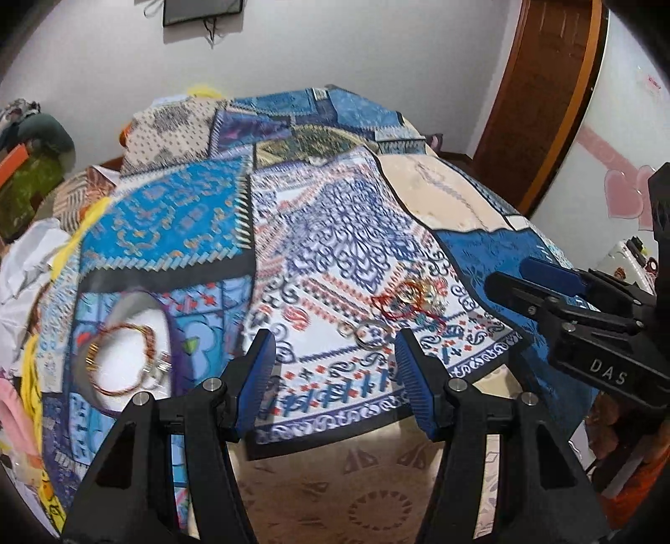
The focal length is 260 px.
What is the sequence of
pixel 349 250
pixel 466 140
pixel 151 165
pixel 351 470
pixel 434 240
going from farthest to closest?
pixel 466 140 → pixel 151 165 → pixel 434 240 → pixel 349 250 → pixel 351 470

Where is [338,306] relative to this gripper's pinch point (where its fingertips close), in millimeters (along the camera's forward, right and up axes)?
(32, 2, 11)

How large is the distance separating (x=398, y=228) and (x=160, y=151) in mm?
522

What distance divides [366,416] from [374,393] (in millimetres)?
15

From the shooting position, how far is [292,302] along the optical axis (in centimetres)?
15.9

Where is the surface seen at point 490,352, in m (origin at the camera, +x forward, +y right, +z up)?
(0.129, 0.093, -0.050)

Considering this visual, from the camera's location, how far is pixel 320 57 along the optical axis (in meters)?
1.05

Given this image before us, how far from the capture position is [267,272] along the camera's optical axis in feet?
0.64

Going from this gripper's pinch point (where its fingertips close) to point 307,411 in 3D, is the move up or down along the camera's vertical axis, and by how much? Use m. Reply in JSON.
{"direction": "down", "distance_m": 0.034}

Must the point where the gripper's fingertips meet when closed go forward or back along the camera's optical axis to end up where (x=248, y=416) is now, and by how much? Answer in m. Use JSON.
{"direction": "back", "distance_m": 0.058}

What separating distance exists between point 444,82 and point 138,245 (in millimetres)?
1981

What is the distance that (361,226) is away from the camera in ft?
0.67

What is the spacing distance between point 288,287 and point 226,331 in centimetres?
6.4

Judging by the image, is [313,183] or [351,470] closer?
[351,470]

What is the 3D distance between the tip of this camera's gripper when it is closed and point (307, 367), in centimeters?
2.4

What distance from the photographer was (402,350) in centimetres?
10.8

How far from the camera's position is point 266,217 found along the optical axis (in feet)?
0.87

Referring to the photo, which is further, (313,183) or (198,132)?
(198,132)

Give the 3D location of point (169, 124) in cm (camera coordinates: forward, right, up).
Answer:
(41.9, -37.2, 32.5)

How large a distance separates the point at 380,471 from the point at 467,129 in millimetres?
2355

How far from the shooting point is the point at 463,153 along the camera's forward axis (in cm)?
195.0

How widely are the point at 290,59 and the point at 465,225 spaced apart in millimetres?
1374

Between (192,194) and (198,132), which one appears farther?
(198,132)

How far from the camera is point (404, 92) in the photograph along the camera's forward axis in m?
1.37

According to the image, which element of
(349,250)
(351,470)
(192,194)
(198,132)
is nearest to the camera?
(351,470)

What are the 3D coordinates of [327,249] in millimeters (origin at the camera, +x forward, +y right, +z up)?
(186, -6, 15)

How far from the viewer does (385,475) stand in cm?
8.5
